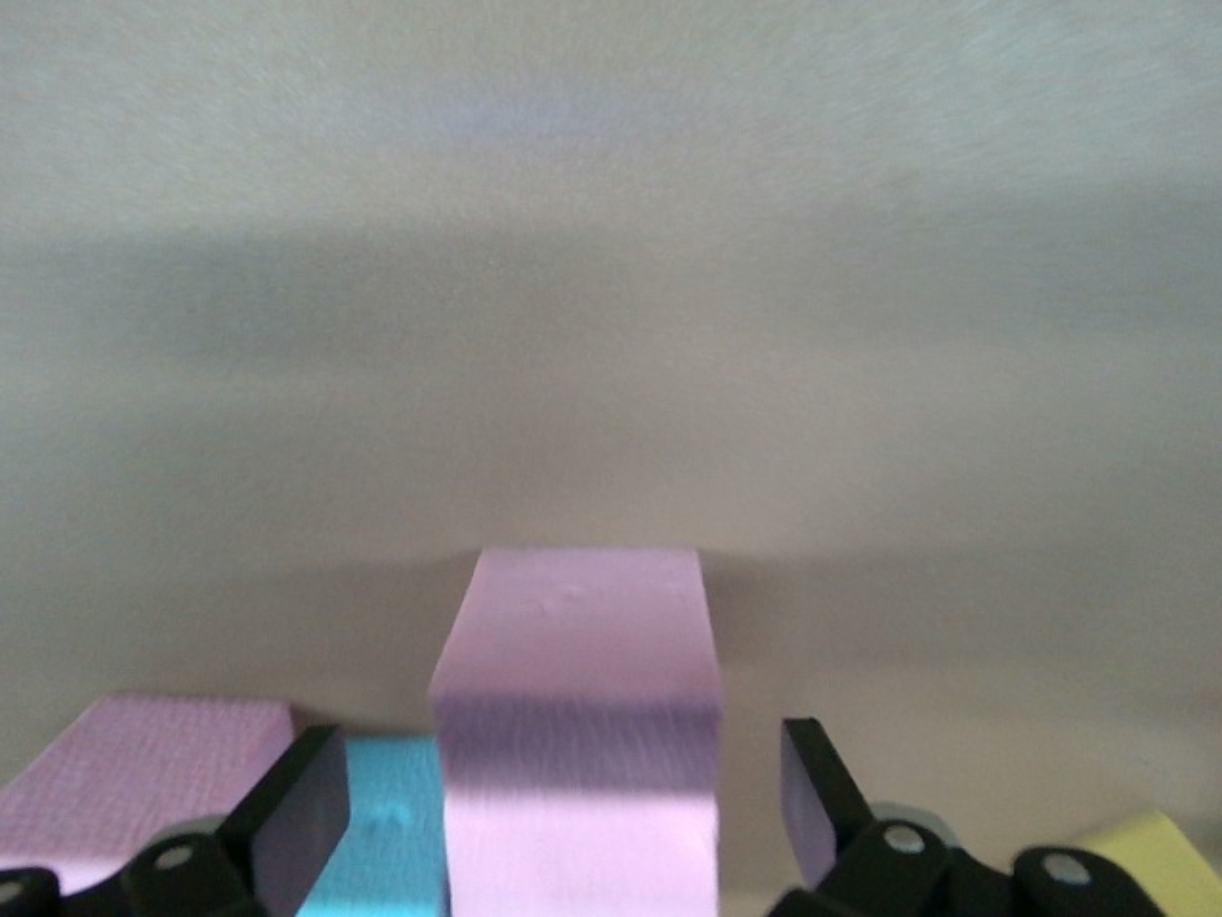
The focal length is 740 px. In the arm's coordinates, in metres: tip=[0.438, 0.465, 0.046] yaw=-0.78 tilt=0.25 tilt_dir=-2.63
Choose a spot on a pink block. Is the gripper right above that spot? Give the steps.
Pink block: at (575, 717)
Spot straight below the gripper: (566, 730)
Error right in the image ≈ 0.004 m
Error up in the image ≈ 0.015 m
Image right, in the arm's axes = (cos(yaw), sin(yaw)) = (cos(-0.78), sin(-0.78)) = (0.711, -0.703)
Image up, in the arm's axes = (-sin(yaw), cos(yaw)) = (0.703, 0.711)
Move = error right * image right + error up * image up = 0.004 * (0.711, -0.703) + 0.015 * (0.703, 0.711) = (0.013, 0.008) m
New position = tip + move = (0.438, 0.465) + (0.013, 0.008) = (0.451, 0.473) m
Length of the move = sqrt(0.013^2 + 0.008^2) = 0.015 m
Lined up (within 0.02 m)? 0.015 < 0.02, so yes
